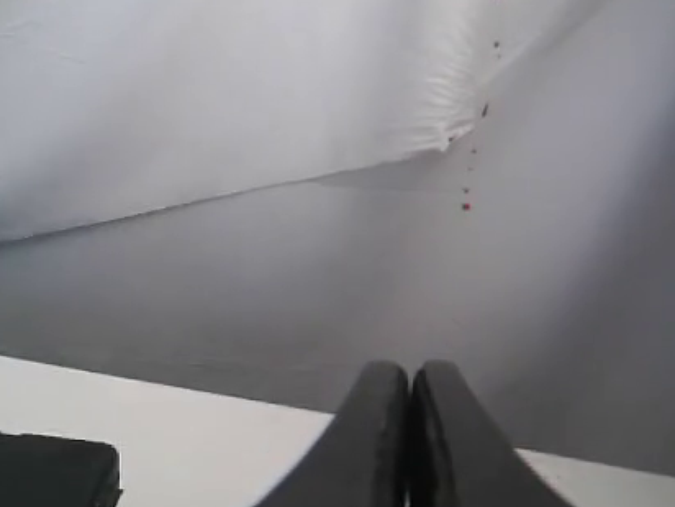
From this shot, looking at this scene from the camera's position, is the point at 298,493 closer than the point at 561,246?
Yes

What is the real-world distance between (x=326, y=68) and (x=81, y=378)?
415mm

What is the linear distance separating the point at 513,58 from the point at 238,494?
1.818ft

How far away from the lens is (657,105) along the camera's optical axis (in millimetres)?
887

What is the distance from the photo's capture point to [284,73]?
89.7 centimetres

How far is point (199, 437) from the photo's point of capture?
0.652 m

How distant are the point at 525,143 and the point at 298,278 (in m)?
0.311

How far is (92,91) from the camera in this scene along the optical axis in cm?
91.6

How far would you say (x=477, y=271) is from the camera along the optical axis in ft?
3.142

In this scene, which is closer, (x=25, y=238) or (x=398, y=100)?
(x=398, y=100)

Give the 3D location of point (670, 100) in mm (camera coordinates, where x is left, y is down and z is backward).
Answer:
(-375, -172, -884)

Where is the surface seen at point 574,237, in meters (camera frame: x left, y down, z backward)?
(-0.280, -0.019, -0.937)

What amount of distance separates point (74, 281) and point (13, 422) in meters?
0.378

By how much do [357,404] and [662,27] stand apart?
0.881m

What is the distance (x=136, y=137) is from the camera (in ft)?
3.050

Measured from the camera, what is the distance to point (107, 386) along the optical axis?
70.0 cm

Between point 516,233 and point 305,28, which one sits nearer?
point 305,28

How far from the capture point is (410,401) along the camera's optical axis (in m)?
0.103

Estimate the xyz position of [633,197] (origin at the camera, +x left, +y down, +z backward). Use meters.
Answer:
(-0.344, -0.065, -0.918)

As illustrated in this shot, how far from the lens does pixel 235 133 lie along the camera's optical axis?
92.2 centimetres

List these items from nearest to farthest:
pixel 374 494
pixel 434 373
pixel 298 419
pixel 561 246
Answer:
pixel 374 494 < pixel 434 373 < pixel 298 419 < pixel 561 246

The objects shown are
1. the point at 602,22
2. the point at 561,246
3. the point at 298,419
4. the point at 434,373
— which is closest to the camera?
the point at 434,373

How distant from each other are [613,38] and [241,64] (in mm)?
411
